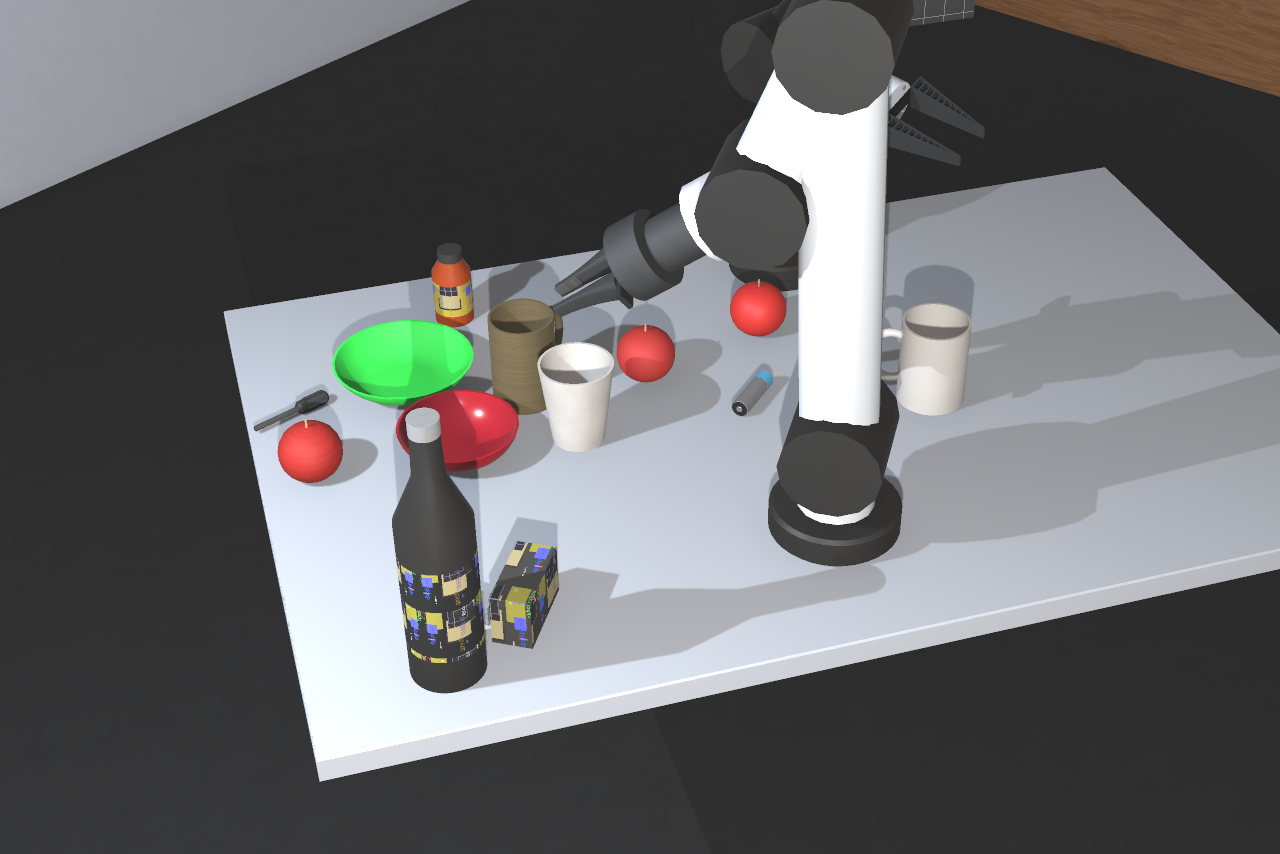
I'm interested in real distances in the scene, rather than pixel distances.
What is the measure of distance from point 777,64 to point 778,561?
21.84 inches

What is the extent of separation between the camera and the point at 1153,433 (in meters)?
2.088

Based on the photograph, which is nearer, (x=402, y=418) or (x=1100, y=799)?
(x=402, y=418)

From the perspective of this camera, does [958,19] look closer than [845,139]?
No

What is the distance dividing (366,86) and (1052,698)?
256.8cm

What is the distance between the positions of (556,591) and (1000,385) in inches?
24.66

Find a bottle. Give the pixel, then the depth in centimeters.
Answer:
(452, 287), 225.1 centimeters

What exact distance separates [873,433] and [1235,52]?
10.234 ft

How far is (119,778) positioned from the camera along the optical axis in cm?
276.5

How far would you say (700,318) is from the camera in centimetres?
229.4

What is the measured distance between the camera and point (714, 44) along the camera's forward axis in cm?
481.8

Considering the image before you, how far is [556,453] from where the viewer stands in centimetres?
207.4

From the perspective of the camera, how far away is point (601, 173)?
4.262 metres

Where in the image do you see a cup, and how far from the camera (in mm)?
[577,393], 2013 mm

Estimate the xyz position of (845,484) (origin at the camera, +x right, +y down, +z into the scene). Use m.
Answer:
(0.207, 0.058, 1.854)

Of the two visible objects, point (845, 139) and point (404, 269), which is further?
point (404, 269)

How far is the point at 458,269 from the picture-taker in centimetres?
224.7

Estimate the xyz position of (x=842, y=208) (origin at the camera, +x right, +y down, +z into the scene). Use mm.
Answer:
(186, -201, 1691)

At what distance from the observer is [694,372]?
2.199 meters
